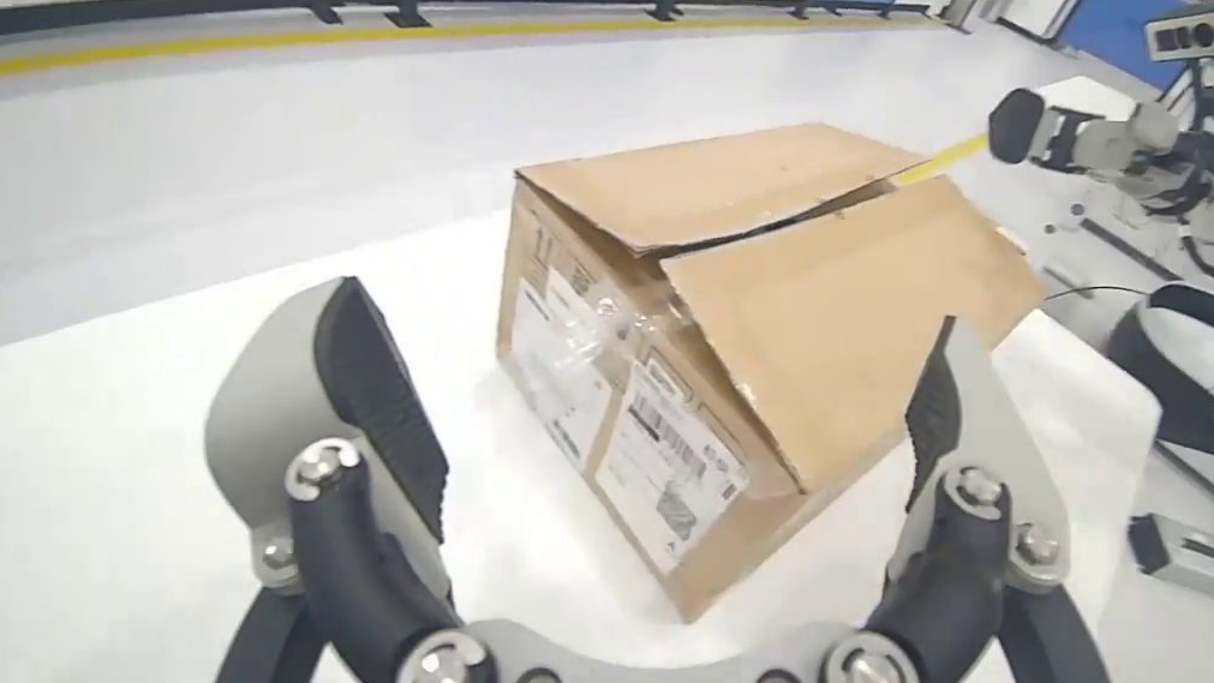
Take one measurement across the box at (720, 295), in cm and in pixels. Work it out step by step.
Real span ≈ 34.1 cm
Edges: (553, 440), (893, 147)
Span in the image = √((893 − 553)² + (440 − 147)²) = 449 px
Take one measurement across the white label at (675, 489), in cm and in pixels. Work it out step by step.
Real span ≈ 7.6 cm
Edges: (612, 430), (712, 524)
Span in the image = √((712 − 612)² + (524 − 430)²) = 137 px
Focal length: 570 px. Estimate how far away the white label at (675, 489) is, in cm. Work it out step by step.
Distance = focal length × real span / span in the image = 570 × 7.6 / 137 = 31.6 cm
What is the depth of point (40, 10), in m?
1.564
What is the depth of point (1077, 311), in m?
2.056
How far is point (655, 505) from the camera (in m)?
0.319
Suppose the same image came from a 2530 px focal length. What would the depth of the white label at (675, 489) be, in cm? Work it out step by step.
Distance = focal length × real span / span in the image = 2530 × 7.6 / 137 = 140.4 cm
